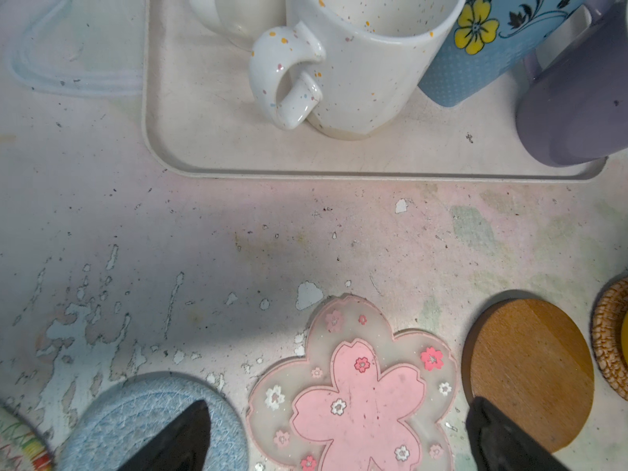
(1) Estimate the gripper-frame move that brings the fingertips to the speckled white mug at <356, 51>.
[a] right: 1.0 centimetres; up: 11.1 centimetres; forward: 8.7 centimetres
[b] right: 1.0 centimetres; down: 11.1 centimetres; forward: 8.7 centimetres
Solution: [a] right: 1.0 centimetres; up: 11.1 centimetres; forward: 8.7 centimetres
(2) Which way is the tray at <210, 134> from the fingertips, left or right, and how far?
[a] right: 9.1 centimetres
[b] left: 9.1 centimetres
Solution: [b] left: 9.1 centimetres
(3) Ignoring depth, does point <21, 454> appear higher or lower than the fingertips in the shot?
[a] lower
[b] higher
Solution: [a] lower
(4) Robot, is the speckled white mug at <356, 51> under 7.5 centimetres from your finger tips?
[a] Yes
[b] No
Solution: [b] No
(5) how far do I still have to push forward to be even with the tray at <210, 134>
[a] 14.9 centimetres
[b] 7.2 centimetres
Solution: [a] 14.9 centimetres
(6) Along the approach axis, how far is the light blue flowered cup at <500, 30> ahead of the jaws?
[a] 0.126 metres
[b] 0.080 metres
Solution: [a] 0.126 metres
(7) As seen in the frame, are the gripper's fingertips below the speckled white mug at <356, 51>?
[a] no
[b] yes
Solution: [b] yes
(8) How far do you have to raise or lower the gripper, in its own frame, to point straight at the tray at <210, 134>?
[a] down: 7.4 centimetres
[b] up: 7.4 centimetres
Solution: [b] up: 7.4 centimetres
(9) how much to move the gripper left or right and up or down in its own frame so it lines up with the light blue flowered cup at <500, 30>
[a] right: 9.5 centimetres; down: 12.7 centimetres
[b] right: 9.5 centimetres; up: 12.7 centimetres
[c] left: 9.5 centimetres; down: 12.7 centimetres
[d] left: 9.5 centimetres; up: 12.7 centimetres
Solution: [b] right: 9.5 centimetres; up: 12.7 centimetres
